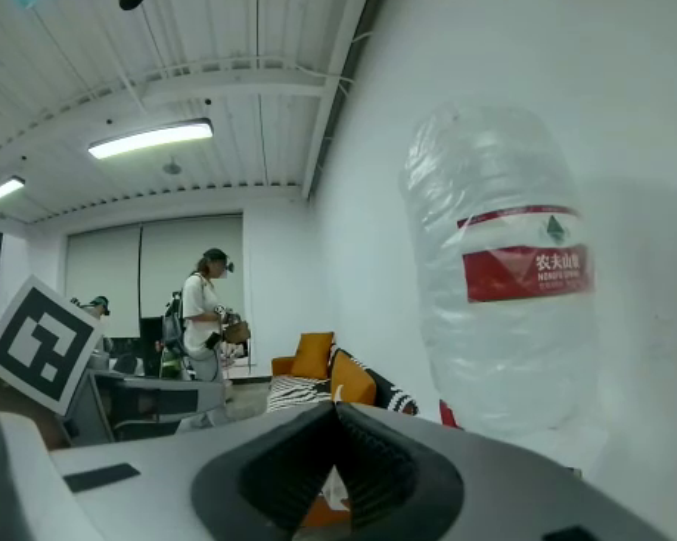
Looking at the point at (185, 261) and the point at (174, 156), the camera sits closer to the point at (174, 156).
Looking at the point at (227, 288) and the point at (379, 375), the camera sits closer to the point at (379, 375).
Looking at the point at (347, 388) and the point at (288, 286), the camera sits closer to the point at (347, 388).
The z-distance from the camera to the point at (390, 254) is 3.5 ft.
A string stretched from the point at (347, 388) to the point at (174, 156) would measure 9.8 ft.
